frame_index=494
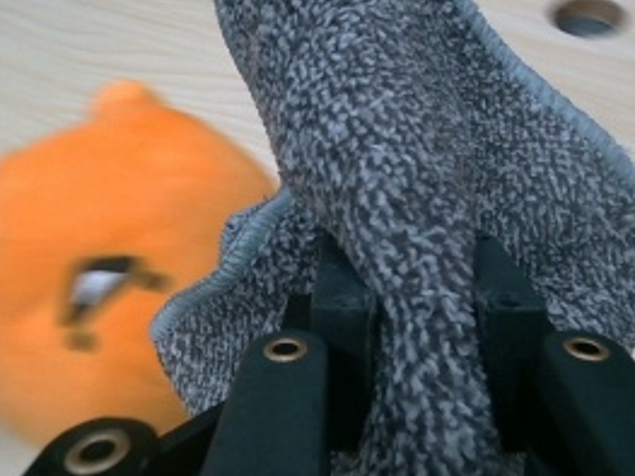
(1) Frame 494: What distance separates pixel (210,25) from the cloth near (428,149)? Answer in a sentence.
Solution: My estimate is 372 millimeters.
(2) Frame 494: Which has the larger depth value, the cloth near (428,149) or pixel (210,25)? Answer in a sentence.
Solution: Pixel (210,25) is more distant.
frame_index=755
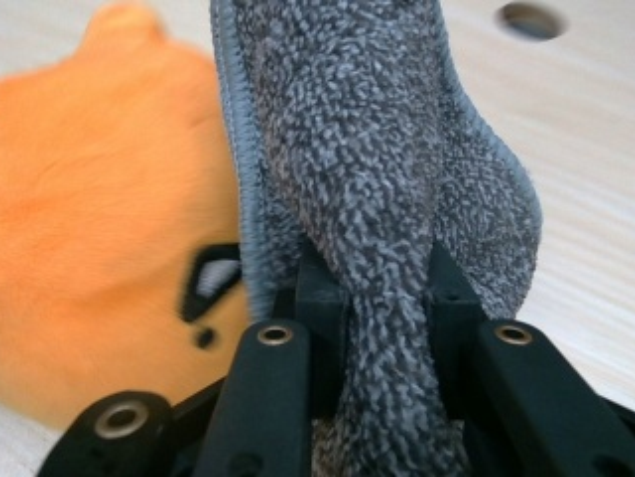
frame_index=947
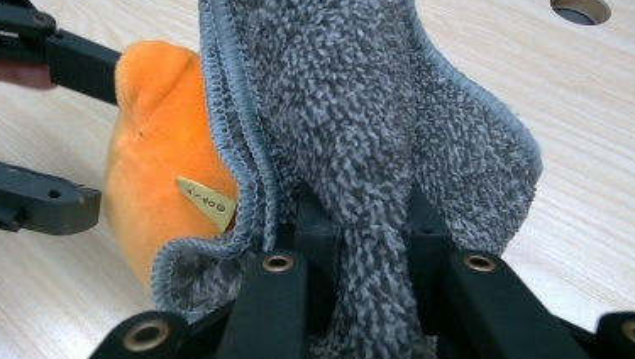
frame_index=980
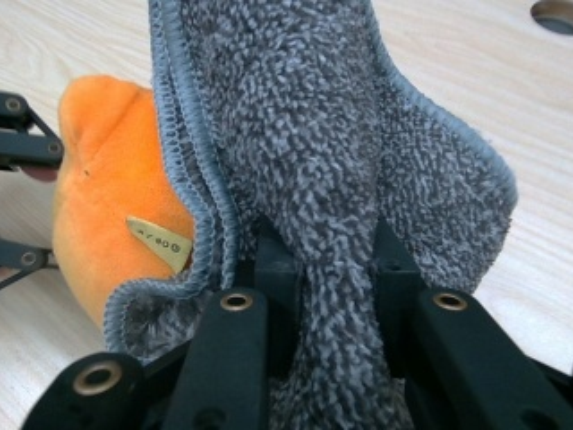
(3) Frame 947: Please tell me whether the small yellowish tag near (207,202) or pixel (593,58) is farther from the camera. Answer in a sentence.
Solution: That would be pixel (593,58).
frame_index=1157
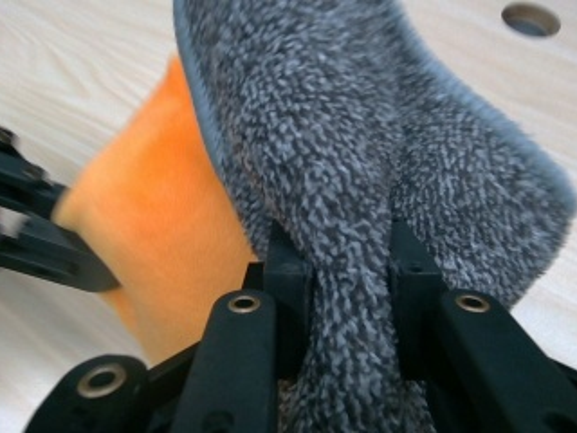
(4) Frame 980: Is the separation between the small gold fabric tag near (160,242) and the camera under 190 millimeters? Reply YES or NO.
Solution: YES
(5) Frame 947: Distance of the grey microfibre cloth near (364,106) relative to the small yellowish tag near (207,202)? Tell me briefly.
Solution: About 51 millimeters, straight-line.
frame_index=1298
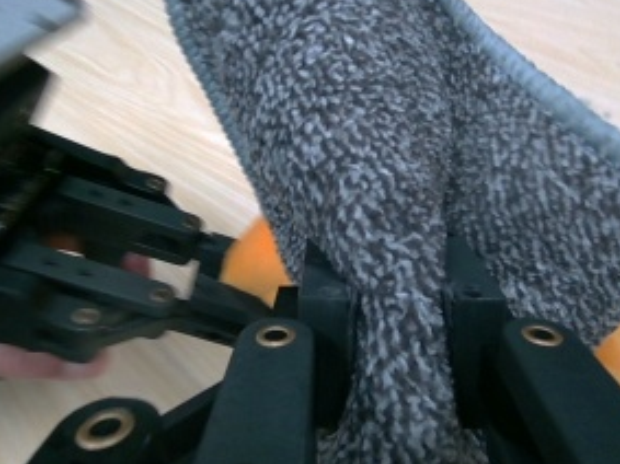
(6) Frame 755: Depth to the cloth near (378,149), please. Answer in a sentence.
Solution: It's roughly 84 millimeters from the lens.
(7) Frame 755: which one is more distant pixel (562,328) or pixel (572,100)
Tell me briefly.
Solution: Looks like pixel (572,100).
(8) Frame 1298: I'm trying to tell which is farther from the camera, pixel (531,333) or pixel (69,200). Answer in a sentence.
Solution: Pixel (69,200) is further away.
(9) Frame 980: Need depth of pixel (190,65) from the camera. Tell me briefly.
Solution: 96 millimeters or so.
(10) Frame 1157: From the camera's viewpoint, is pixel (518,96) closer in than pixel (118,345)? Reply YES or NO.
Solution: NO
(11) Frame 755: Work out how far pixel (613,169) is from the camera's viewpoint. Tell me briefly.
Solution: 249 millimeters or so.
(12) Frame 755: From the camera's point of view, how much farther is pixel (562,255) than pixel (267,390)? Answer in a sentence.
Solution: Pixel (562,255) is farther by 159 millimeters.
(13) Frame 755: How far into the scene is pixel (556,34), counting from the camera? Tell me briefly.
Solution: About 317 millimeters from the camera.
